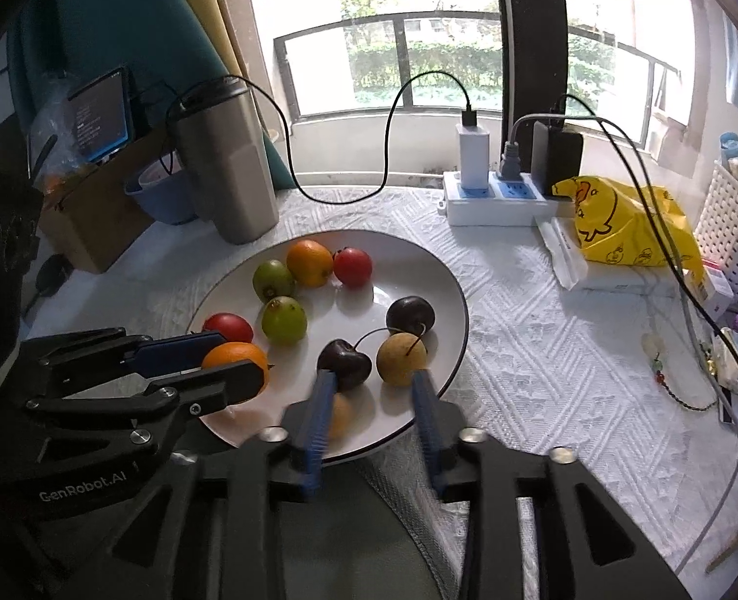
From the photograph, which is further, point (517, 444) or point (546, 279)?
point (546, 279)

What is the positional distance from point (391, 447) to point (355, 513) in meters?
0.04

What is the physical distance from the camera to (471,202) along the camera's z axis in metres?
0.25

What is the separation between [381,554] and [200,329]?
0.566ft

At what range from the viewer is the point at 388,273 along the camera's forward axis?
0.709 ft

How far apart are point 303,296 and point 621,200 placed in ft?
0.82

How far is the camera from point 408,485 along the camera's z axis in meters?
0.13

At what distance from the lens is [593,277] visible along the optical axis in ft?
0.57

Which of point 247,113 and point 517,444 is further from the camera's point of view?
point 247,113

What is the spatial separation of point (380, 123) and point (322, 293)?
1.68 meters

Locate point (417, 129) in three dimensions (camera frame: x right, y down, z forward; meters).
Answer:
(0.273, -0.969, 1.511)

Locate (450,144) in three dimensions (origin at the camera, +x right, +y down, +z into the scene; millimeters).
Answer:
(463, -886, 1514)

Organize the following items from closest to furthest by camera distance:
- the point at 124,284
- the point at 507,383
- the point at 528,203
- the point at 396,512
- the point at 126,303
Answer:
the point at 396,512
the point at 507,383
the point at 528,203
the point at 126,303
the point at 124,284

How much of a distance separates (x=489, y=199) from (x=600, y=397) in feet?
0.62

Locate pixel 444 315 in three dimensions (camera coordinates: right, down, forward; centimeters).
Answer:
(4.3, 0.9, 16.9)

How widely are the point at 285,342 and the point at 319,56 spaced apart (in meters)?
1.94

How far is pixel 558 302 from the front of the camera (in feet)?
0.61

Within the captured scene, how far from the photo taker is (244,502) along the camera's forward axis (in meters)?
0.05

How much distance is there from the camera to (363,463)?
0.14 m

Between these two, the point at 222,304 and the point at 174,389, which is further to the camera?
the point at 222,304

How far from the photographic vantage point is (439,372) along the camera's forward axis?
0.463 ft

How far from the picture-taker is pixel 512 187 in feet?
0.84

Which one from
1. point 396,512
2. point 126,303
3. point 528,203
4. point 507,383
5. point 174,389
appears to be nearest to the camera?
point 174,389
